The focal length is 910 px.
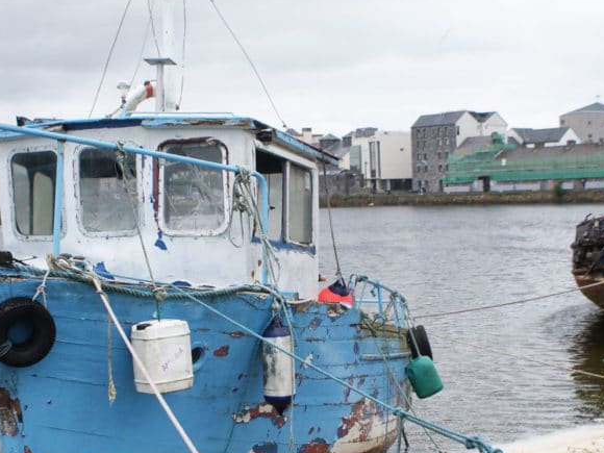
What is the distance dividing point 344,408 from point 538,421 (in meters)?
6.45

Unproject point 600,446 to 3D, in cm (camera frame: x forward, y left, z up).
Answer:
(1109, -373, -274)

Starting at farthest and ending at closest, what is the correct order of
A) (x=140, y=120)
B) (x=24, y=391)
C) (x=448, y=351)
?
(x=448, y=351), (x=140, y=120), (x=24, y=391)

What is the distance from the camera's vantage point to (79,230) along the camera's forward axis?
23.0 feet

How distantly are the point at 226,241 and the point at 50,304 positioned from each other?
66.0 inches

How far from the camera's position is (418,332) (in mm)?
9430

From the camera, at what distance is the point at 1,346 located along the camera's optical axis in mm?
5472

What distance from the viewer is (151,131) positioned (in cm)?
709

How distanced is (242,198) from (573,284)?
26.2 metres

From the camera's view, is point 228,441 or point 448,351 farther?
point 448,351

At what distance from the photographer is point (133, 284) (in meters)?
5.90

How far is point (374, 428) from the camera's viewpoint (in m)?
8.09

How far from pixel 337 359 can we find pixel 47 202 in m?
2.68

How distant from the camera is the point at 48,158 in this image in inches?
289

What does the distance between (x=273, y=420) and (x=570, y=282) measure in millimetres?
27019

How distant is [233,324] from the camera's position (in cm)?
631

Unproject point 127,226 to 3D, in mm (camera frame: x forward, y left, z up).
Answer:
(6991, 1333, -3)

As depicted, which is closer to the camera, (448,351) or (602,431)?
(602,431)

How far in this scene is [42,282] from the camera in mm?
5564

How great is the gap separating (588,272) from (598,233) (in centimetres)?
90

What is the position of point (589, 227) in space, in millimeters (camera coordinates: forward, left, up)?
(20617, -6613, -24)

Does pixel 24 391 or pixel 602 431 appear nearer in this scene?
pixel 24 391

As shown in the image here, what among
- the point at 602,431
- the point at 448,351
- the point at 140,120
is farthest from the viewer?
the point at 448,351
